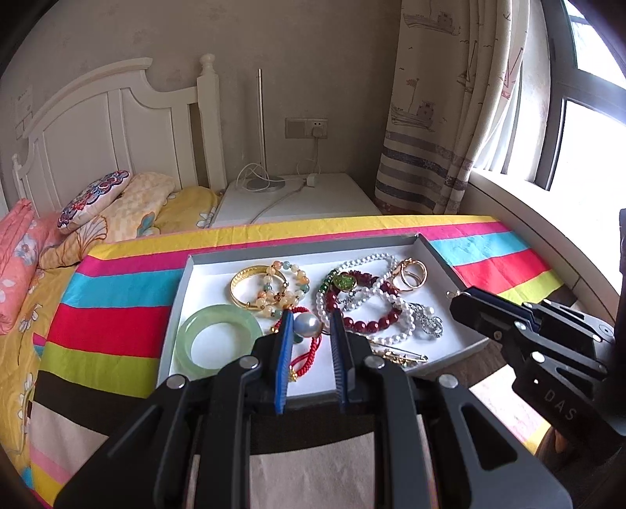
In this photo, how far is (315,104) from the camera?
819 millimetres

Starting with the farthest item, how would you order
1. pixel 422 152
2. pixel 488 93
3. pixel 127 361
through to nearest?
1. pixel 422 152
2. pixel 488 93
3. pixel 127 361

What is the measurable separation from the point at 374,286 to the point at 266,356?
6.74 inches

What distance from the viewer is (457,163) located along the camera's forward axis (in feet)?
1.583

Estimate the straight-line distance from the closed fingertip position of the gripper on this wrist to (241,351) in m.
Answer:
0.095

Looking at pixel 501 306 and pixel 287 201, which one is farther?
pixel 287 201

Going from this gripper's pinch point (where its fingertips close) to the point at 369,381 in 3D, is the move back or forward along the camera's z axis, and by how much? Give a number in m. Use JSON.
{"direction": "back", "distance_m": 0.055}

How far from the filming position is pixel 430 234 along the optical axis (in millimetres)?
351

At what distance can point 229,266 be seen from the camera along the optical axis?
262mm

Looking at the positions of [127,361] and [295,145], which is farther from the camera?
[295,145]

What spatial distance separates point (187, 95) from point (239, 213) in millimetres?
545

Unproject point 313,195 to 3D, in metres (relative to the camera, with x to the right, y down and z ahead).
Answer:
(0.004, -0.214, 0.803)

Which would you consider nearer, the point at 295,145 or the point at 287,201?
the point at 287,201

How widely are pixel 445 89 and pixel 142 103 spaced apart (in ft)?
3.575

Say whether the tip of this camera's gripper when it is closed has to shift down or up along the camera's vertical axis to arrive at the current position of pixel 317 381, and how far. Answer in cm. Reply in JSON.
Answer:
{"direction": "down", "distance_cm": 6.2}

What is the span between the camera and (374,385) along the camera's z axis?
7.3 centimetres

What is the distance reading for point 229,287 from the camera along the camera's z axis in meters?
0.247

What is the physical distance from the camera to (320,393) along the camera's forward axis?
138mm

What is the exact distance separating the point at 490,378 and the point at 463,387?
0.549 ft

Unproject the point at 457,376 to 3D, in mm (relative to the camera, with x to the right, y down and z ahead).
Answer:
(130, 106, 167)

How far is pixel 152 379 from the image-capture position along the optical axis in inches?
6.23

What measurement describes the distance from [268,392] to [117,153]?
116.7cm

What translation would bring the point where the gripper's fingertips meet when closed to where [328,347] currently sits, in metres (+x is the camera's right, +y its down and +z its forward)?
(0.014, 0.042, 0.066)

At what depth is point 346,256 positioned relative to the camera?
0.287 meters

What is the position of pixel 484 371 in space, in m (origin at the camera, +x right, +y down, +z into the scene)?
(0.164, 0.108, 0.165)

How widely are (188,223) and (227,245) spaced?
46.5cm

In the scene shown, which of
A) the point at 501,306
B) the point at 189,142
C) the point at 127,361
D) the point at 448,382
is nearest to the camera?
the point at 448,382
